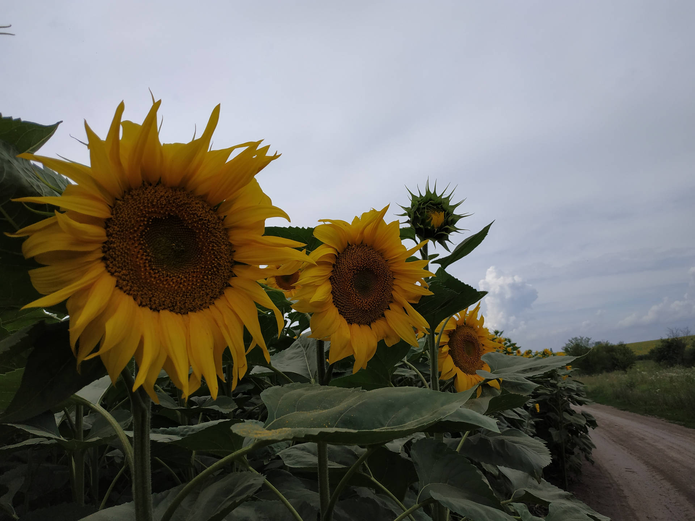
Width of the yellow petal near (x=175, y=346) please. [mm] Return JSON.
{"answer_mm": 18}
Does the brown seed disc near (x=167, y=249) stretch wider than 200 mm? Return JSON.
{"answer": false}
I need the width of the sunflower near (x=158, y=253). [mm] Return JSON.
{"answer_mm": 242}
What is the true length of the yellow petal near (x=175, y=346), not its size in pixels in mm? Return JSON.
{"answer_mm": 68}
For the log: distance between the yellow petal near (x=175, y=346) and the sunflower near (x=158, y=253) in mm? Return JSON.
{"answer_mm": 84}
